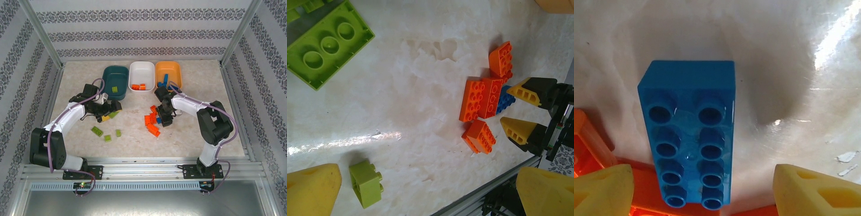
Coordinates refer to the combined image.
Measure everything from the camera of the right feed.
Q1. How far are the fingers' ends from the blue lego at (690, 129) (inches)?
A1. About 1.0 in

